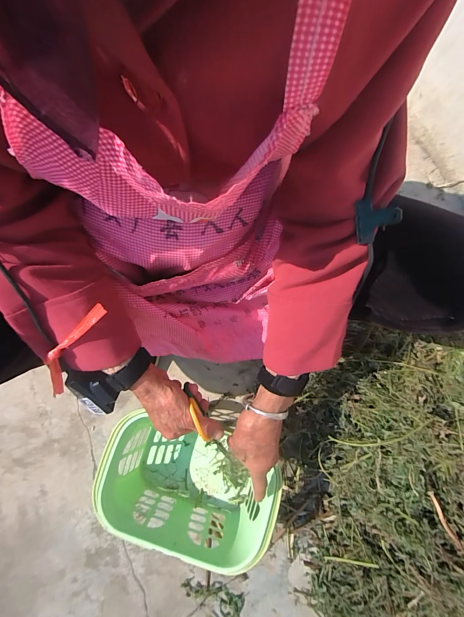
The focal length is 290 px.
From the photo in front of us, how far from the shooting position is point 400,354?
0.596 meters

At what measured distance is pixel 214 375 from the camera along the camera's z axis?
643mm

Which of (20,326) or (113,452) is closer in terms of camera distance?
(20,326)

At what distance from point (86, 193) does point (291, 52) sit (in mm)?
179

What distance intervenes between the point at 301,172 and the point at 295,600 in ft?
2.466

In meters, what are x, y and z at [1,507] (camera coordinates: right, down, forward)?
(-0.477, 0.414, 0.594)

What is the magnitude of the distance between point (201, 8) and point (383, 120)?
150 mm

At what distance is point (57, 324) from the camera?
1.002 ft

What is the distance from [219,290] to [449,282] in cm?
30.0

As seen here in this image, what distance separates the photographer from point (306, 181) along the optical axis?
277 millimetres

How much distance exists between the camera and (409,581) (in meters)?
0.513

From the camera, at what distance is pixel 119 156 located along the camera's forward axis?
172mm

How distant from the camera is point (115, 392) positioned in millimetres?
354

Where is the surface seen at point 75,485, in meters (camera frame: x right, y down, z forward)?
(-0.326, 0.370, 0.599)

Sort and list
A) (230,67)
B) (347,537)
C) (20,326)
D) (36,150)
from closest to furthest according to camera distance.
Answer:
(230,67) → (36,150) → (20,326) → (347,537)

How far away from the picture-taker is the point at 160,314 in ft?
1.356

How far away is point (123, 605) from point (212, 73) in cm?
83.6

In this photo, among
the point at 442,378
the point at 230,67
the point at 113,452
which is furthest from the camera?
the point at 442,378

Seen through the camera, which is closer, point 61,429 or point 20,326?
point 20,326

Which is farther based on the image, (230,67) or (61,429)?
(61,429)

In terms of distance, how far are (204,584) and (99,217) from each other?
2.263 ft

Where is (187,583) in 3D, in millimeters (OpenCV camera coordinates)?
(-88, 537, 558)

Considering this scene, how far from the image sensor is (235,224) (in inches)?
13.53
